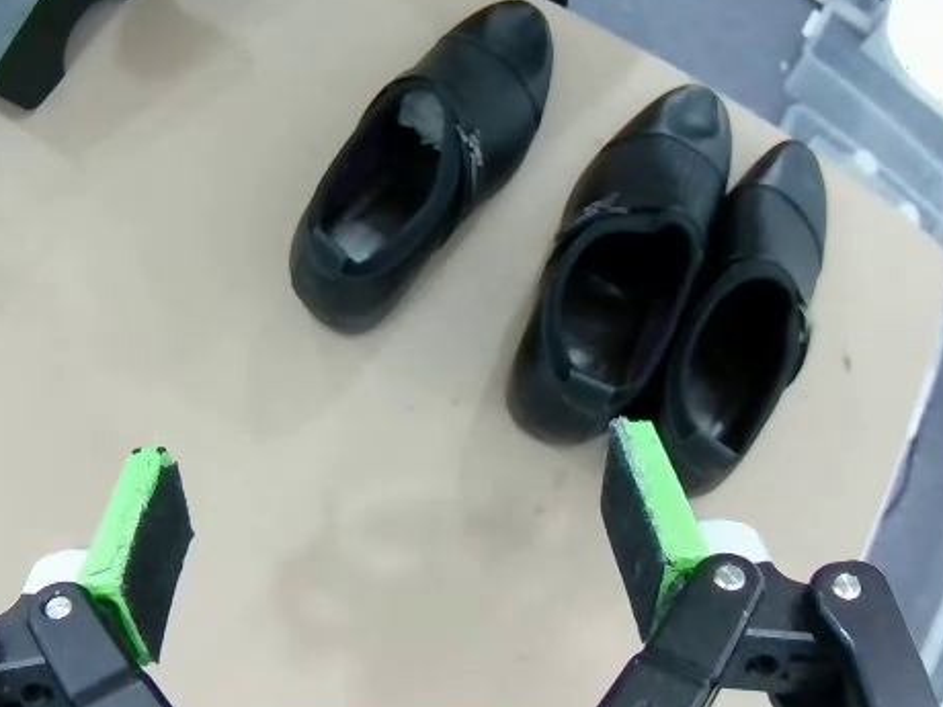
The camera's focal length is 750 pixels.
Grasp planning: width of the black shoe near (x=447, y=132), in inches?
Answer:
3.3 in.
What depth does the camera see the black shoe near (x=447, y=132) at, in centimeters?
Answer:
40.5 cm.
